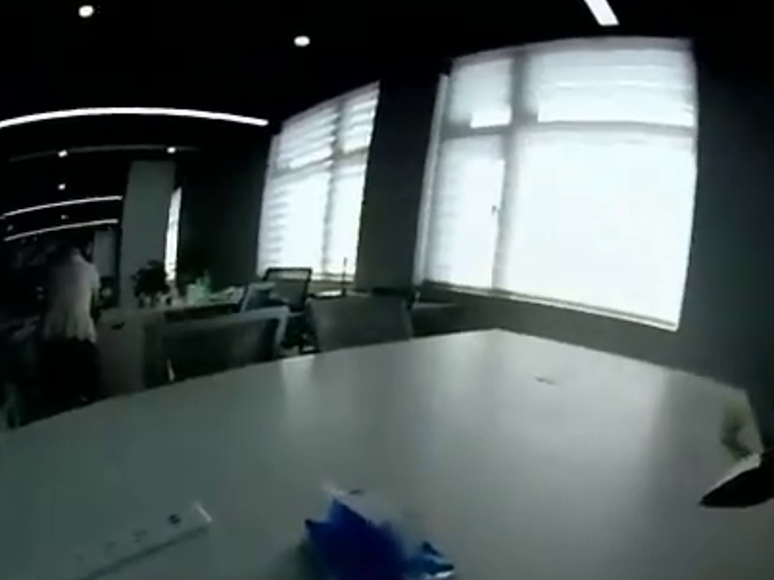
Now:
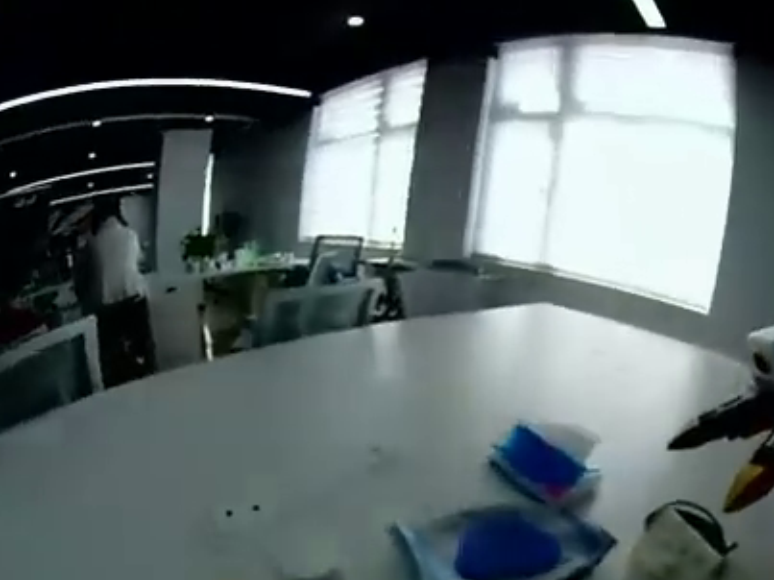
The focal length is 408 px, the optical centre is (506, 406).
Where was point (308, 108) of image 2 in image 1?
[267, 137]
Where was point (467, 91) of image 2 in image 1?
[418, 109]
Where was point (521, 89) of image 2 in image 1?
[472, 104]
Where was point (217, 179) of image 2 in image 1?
[184, 213]
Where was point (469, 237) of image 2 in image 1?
[420, 263]
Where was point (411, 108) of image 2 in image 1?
[364, 132]
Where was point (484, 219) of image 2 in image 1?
[436, 244]
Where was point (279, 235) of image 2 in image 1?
[238, 269]
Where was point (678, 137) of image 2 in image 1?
[636, 141]
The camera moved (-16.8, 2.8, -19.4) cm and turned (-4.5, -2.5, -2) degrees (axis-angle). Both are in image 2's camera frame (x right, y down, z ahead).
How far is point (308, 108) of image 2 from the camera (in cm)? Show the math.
Same point in image 1: (267, 137)
Lens distortion: too large to triangulate
Depth ≈ 311.7 cm
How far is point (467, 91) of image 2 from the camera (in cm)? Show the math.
Same point in image 1: (418, 109)
Lens distortion: too large to triangulate
Depth ≈ 227.7 cm
